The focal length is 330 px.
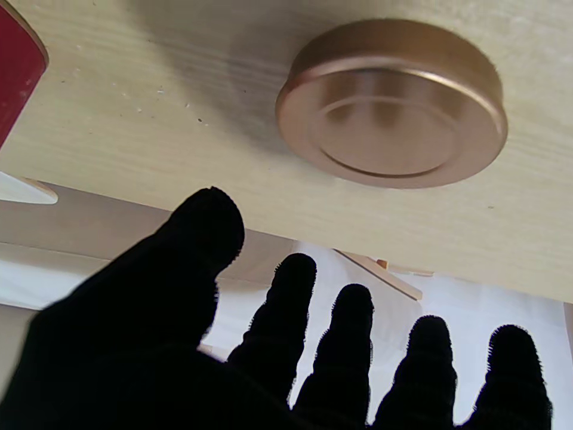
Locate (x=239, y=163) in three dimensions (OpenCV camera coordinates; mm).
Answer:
(-33, -37, 235)

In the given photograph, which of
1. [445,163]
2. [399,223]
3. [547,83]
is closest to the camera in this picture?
[547,83]

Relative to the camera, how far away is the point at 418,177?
15.8 centimetres

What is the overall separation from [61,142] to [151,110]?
140 mm

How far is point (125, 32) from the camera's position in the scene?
137 millimetres

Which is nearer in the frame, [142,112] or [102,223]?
[142,112]

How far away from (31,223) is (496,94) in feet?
1.962

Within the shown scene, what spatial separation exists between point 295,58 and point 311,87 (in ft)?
0.061

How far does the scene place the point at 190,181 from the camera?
295 mm

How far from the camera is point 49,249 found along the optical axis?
0.487m

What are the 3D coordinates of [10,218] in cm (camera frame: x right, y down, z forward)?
(-41.1, 0.5, 49.5)

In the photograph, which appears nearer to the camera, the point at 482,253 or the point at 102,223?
the point at 482,253

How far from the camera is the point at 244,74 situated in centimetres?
14.4

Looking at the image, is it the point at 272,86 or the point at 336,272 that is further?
the point at 336,272

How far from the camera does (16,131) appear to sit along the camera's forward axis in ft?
0.913

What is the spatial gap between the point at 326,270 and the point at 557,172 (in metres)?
0.449

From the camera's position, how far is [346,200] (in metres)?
0.256

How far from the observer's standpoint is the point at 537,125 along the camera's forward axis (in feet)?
0.428

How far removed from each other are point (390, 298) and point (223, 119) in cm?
49.7

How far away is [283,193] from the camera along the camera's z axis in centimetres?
27.2

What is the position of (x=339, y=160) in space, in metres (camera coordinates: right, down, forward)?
(0.026, -0.027, 0.160)

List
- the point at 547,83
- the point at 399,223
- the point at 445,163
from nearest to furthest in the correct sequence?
the point at 547,83
the point at 445,163
the point at 399,223

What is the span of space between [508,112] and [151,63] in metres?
0.156
